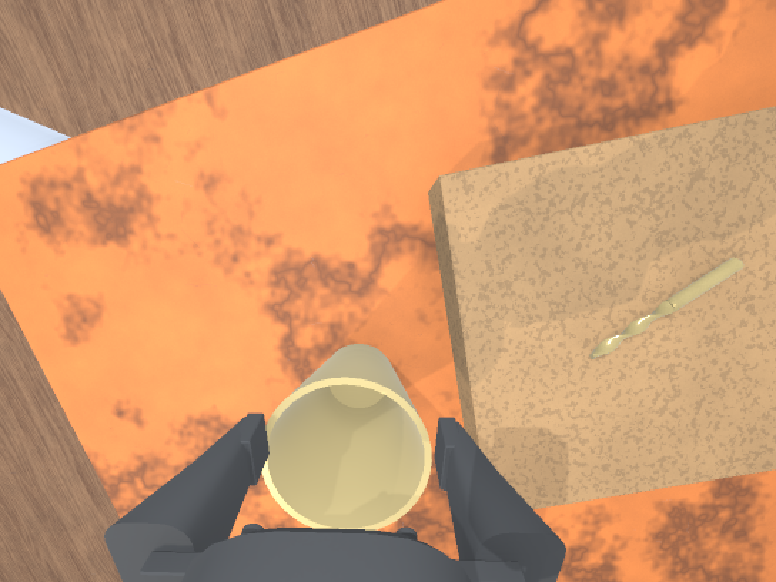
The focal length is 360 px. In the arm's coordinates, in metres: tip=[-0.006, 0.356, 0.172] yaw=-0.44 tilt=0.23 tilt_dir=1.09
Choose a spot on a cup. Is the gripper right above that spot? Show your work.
Cup: at (348, 445)
Going straight down, the gripper lands at: (362, 361)
Error right in the picture: about -0.006 m
Error up in the picture: about -0.041 m
Picture right, in the arm's axes = (cos(yaw), sin(yaw)) = (cos(-0.44), sin(-0.44)) = (0.905, -0.426)
Picture up, in the arm's axes = (-sin(yaw), cos(yaw)) = (0.426, 0.905)
Move = error right * picture right + error up * picture up = -0.006 * (0.905, -0.426) + (-0.041) * (0.426, 0.905) = (-0.023, -0.035) m
New position = tip + move = (-0.006, 0.356) + (-0.023, -0.035) = (-0.029, 0.321) m
Distance to move = sqrt((-0.023)^2 + (-0.035)^2) = 0.042 m
Lined up (within 0.02 m)? 0.042 >= 0.02, so no
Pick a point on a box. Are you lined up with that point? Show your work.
Box: at (609, 267)
Going straight down, the gripper lands at: (362, 361)
Error right in the picture: about 0.139 m
Error up in the picture: about 0.068 m
Picture right, in the arm's axes = (cos(yaw), sin(yaw)) = (cos(-0.44), sin(-0.44)) = (0.905, -0.426)
Picture up, in the arm's axes = (-sin(yaw), cos(yaw)) = (0.426, 0.905)
Move = error right * picture right + error up * picture up = 0.139 * (0.905, -0.426) + 0.068 * (0.426, 0.905) = (0.155, 0.002) m
New position = tip + move = (-0.006, 0.356) + (0.155, 0.002) = (0.149, 0.358) m
Distance to move = sqrt(0.155^2 + 0.002^2) = 0.155 m
Lined up (within 0.02 m)? 0.155 >= 0.02, so no
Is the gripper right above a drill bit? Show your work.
Drill bit: at (672, 304)
Going straight down, the gripper lands at: (362, 361)
Error right in the picture: about 0.173 m
Error up in the picture: about 0.048 m
Picture right, in the arm's axes = (cos(yaw), sin(yaw)) = (cos(-0.44), sin(-0.44)) = (0.905, -0.426)
Picture up, in the arm's axes = (-sin(yaw), cos(yaw)) = (0.426, 0.905)
Move = error right * picture right + error up * picture up = 0.173 * (0.905, -0.426) + 0.048 * (0.426, 0.905) = (0.177, -0.030) m
New position = tip + move = (-0.006, 0.356) + (0.177, -0.030) = (0.171, 0.326) m
Distance to move = sqrt(0.177^2 + (-0.030)^2) = 0.180 m
Lined up (within 0.02 m)? 0.180 >= 0.02, so no
